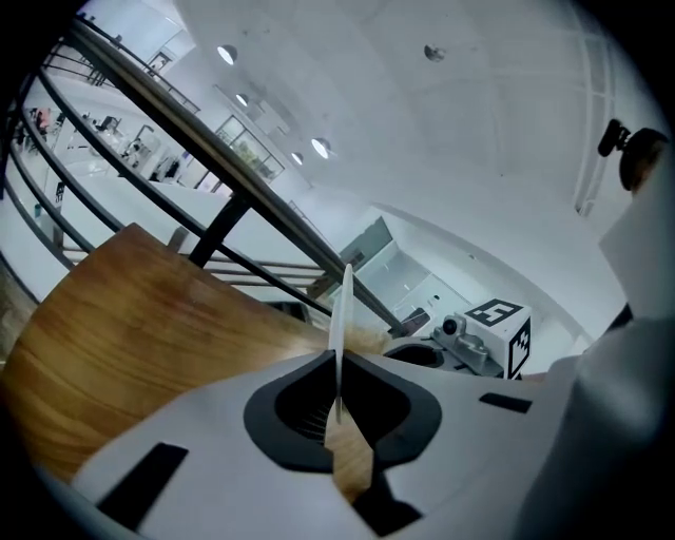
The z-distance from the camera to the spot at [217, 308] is 337 millimetres.
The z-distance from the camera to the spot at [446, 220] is 1760 millimetres.
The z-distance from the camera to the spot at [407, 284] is 3819 millimetres.
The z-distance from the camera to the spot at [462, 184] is 1837 millimetres.
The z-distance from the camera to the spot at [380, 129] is 2663 millimetres.
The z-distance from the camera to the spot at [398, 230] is 4006 millimetres.
